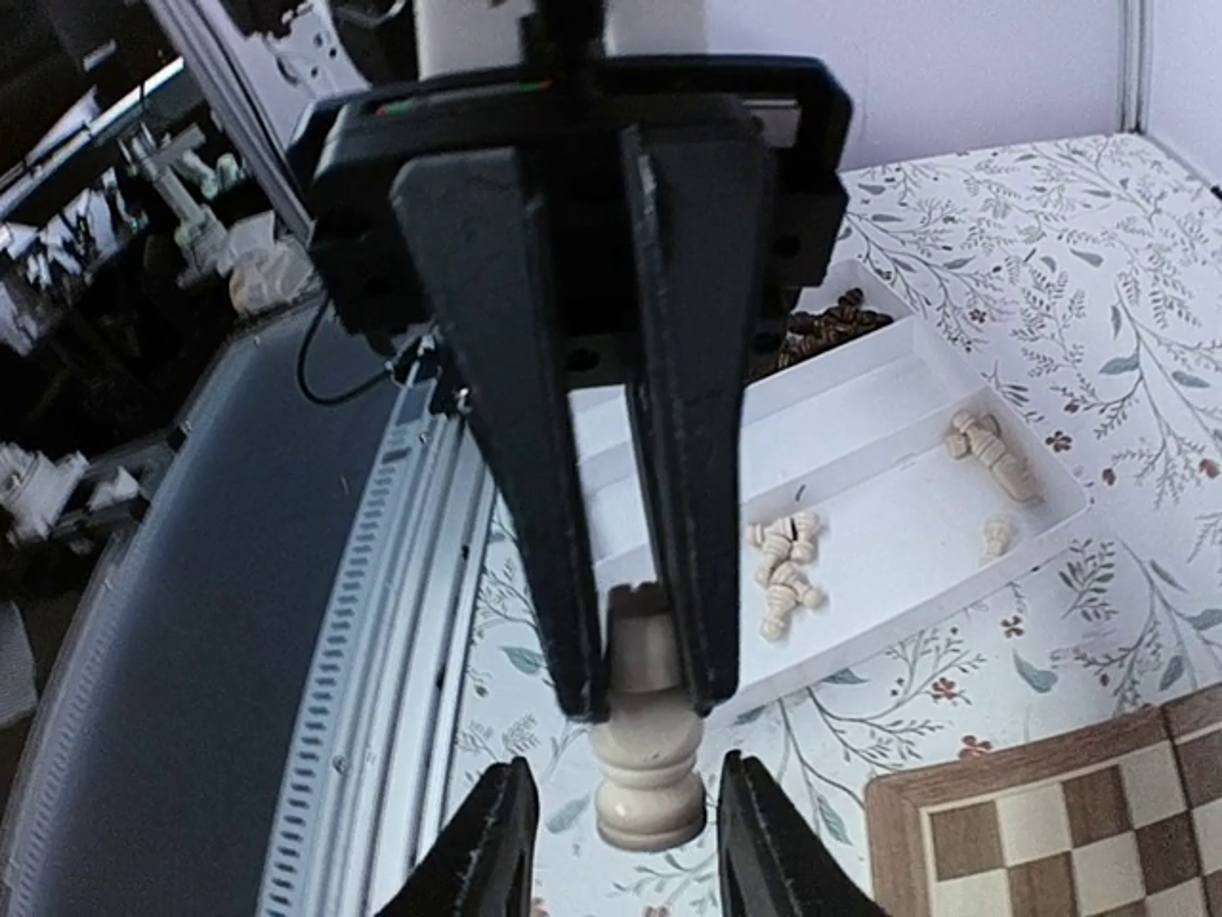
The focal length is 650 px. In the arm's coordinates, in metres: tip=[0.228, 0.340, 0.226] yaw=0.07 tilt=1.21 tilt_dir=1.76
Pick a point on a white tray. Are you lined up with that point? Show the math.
White tray: at (846, 428)
Spot straight below the gripper: (622, 786)
Gap right in the picture ≈ 0.085 m
Gap up in the picture ≈ 0.256 m
Picture right, in the arm's axes = (cos(yaw), sin(yaw)) = (cos(0.07), sin(0.07)) = (0.998, 0.070)
Picture up, in the arm's axes = (-sin(yaw), cos(yaw)) = (-0.070, 0.998)
Move = gap right * picture right + gap up * picture up = 0.085 * (0.998, 0.070) + 0.256 * (-0.070, 0.998) = (0.067, 0.261) m
Target = tip + move = (0.228, 0.340) + (0.067, 0.261) = (0.295, 0.601) m
Distance to move = sqrt(0.067^2 + 0.261^2) = 0.269 m
Lined up (within 0.02 m)? 0.269 >= 0.02, so no
